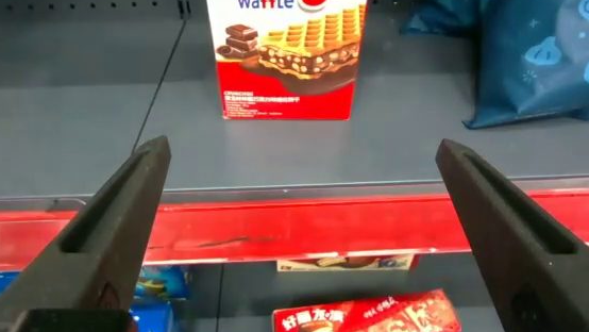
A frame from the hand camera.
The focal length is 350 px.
1. Distance of the spot at 565,101 from the lens? Tell me briefly.
Its depth is about 24cm.
2. Which one is closer up, the spot at 453,1 or the spot at 93,208? Tell me briefly.
The spot at 93,208, by the look of it.
3. What's the additional depth of the spot at 541,136 compared with the spot at 373,211? Tell me briefly.
The spot at 541,136 is 4cm farther back.
4. how far the spot at 373,211 from the spot at 565,101
Tell me briefly.
Around 15cm, point to point.
5. Is the spot at 331,179 at less than 50cm from the camera? Write 1 for yes and 0 for no.
1
6. Is the spot at 498,86 less than 10cm out from the lens? Write 1 for yes and 0 for no.
0
